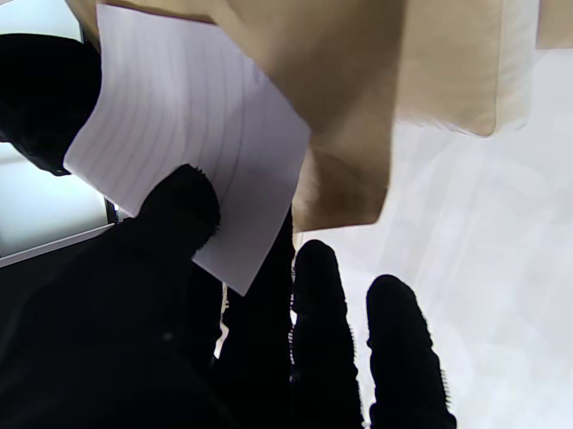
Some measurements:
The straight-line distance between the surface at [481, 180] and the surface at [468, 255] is 9.7 cm.
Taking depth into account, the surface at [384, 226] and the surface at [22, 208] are 340.8 cm apart.
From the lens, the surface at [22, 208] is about 276.1 cm away.
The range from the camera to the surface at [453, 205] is 45.2 cm.
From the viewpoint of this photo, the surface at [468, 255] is 44.6 cm away.
